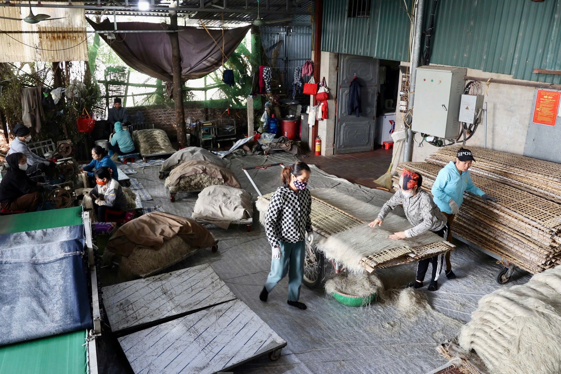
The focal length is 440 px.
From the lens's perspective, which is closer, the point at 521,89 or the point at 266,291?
the point at 266,291

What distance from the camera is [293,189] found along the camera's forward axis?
4698 millimetres

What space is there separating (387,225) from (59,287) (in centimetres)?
372

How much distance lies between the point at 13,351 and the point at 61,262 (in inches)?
34.2

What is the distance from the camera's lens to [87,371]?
10.7 ft

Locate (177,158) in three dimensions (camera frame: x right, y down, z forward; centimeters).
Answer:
(-234, -64, 985)

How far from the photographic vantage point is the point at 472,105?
23.7 feet

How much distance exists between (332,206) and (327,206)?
0.09 m

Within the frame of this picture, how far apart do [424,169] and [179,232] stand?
3934mm

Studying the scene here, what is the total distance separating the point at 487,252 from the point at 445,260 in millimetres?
535

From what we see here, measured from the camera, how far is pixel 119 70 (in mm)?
13292

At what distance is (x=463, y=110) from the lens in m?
7.41

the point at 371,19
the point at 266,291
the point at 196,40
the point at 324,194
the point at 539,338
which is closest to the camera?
the point at 539,338

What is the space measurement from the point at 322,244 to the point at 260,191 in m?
4.19

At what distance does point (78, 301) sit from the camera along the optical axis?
381 cm

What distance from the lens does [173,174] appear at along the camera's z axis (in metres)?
8.81

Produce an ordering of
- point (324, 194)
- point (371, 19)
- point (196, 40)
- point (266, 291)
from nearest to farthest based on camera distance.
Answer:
point (266, 291), point (324, 194), point (371, 19), point (196, 40)

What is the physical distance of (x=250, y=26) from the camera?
39.9ft

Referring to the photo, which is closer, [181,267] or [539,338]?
[539,338]

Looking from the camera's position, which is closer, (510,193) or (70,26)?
(510,193)

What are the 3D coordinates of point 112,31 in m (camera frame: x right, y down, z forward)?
(-4.02, -3.71, 10.29)

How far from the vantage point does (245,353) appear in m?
4.16

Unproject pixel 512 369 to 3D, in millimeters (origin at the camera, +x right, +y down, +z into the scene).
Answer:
(1762, 1390, 3445)
